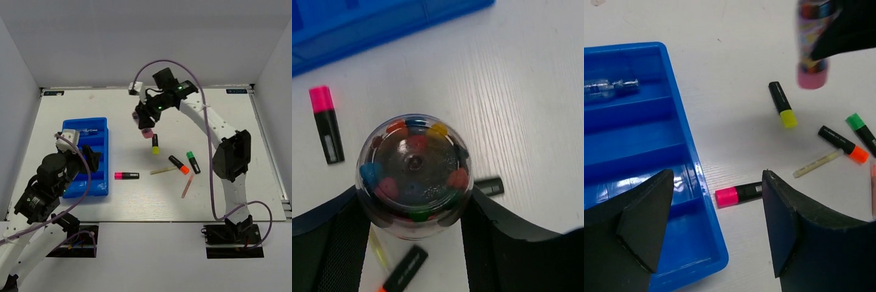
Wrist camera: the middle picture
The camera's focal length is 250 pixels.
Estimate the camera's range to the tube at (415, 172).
Estimated at 0.090 m.
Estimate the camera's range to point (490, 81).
Estimated at 0.325 m.
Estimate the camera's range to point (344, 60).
Estimated at 0.339 m.
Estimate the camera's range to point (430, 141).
Estimated at 0.095 m.
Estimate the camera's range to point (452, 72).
Estimated at 0.328 m.
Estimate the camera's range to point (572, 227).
Estimated at 0.321 m.
